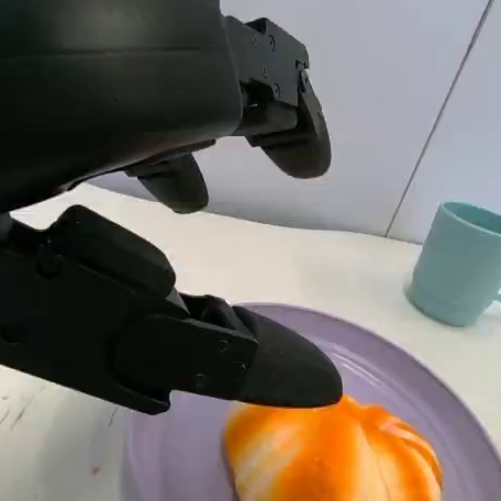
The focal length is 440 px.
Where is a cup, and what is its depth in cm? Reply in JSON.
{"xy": [474, 247], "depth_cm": 35.2}
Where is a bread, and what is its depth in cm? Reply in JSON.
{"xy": [344, 452], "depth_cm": 17.9}
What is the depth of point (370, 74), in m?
0.43
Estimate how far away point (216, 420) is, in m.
0.23
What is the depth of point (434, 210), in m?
0.52
